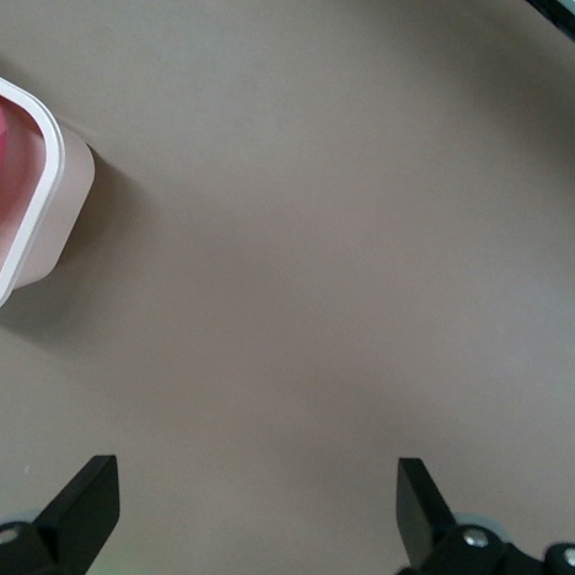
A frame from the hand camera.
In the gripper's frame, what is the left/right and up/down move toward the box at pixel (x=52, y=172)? left: 21.3 centimetres and up: 14.3 centimetres
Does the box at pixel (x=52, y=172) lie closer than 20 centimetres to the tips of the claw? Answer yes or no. no
